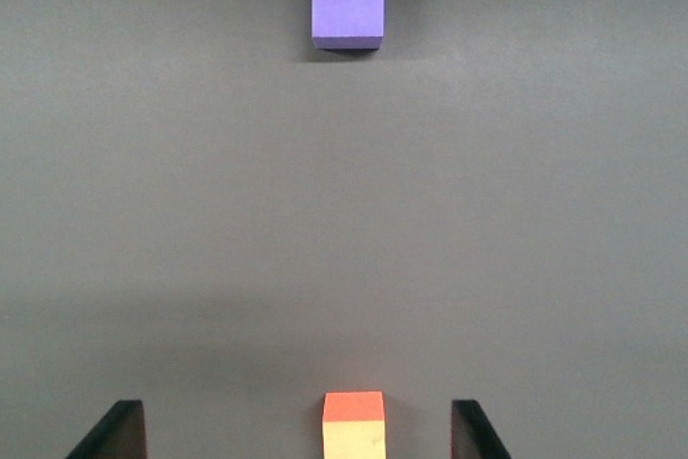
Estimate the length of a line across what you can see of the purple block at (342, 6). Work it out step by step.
Real size ~ 6.2 cm
Endpoints: (312, 6), (383, 6)
Apparent size = 383 - 312 = 71 px
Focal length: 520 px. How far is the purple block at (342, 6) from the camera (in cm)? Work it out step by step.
Depth = focal length * real size / apparent size = 520 * 6.2 / 71 = 45.4 cm
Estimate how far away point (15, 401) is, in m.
0.58
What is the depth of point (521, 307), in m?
0.53
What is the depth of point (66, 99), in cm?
52.3
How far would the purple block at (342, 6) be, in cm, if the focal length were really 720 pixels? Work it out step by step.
Depth = focal length * real size / apparent size = 720 * 6.2 / 71 = 62.9 cm
